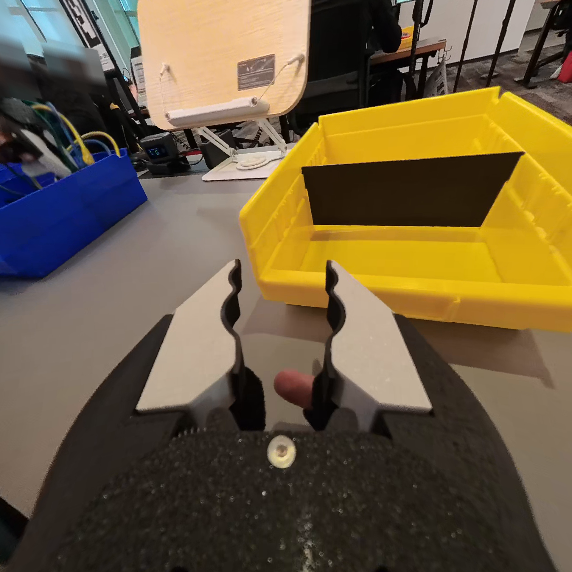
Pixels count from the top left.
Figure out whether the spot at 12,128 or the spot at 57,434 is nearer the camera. spot at 57,434
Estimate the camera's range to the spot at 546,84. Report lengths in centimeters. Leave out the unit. 278.6
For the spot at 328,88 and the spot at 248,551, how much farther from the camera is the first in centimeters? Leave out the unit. 149.2
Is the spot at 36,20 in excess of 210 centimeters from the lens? Yes.
